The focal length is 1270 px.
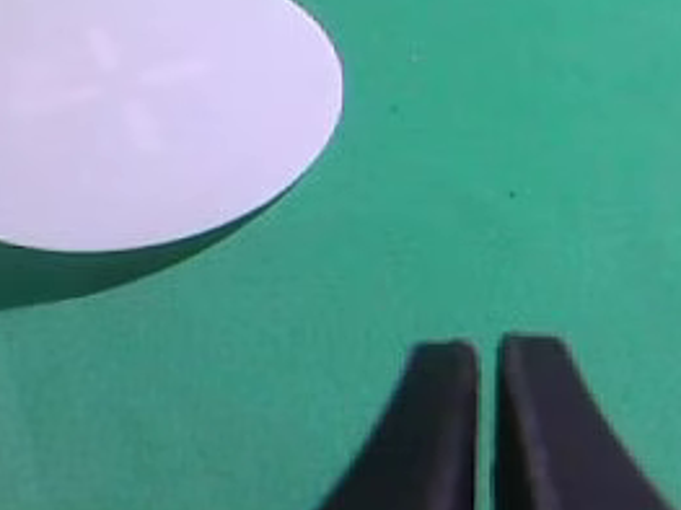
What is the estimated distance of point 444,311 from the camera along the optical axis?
29.0cm

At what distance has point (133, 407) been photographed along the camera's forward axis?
284mm

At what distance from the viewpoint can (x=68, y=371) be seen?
29.3 centimetres

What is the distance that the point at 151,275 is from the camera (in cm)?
30.9

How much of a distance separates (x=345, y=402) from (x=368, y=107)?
9.6cm

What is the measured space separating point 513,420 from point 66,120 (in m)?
0.258

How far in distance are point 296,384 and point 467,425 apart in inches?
7.20

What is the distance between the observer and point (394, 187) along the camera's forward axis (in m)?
0.319

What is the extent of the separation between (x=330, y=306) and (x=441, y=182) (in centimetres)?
4.6

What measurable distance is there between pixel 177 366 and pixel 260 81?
0.304 feet

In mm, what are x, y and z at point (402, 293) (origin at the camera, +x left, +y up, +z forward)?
(-14, -9, 295)

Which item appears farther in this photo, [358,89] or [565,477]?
[358,89]

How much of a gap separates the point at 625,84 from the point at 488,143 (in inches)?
1.70

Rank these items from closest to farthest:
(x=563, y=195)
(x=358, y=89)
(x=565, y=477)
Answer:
1. (x=565, y=477)
2. (x=563, y=195)
3. (x=358, y=89)

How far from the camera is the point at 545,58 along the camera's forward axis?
346mm

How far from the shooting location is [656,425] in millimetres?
262

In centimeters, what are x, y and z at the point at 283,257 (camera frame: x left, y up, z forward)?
(1.3, 0.0, 30.7)

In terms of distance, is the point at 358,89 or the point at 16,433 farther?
the point at 358,89

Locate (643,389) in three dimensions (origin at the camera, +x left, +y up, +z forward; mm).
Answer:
(-64, -28, 268)

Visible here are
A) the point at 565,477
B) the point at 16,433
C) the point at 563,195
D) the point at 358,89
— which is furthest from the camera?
the point at 358,89

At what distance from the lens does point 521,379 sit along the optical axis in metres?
0.108

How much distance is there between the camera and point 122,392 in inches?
11.32
